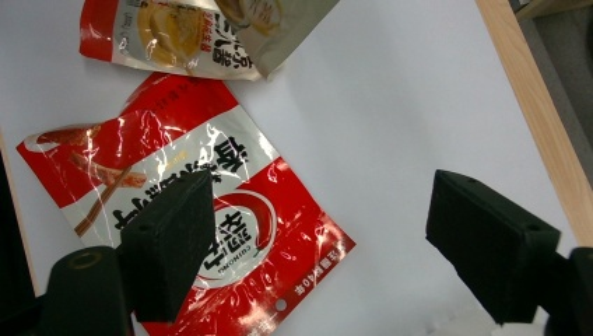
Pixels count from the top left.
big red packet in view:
yes
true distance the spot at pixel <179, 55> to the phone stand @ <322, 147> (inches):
can't see any phone stand
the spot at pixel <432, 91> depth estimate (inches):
12.9
